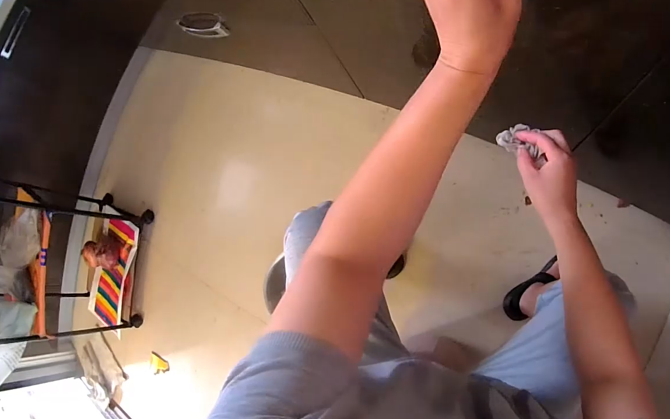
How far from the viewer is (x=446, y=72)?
9.84 inches

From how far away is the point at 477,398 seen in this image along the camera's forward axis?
27.0cm

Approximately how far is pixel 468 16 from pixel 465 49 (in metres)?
0.030

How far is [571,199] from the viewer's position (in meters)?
0.343

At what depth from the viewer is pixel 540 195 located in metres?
0.358

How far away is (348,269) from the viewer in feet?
0.899

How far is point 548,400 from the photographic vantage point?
1.148 ft

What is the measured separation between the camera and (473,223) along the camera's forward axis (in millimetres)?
838

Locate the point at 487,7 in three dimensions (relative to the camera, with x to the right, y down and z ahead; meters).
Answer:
(0.095, -0.137, 0.195)

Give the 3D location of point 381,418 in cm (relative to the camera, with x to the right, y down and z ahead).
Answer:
(2.5, 13.6, 20.3)

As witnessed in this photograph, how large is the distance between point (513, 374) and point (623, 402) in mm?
191

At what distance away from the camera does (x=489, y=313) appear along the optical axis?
2.518ft

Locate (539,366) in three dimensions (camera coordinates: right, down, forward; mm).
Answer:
(257, 206, 376)

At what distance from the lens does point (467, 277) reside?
82.6 cm
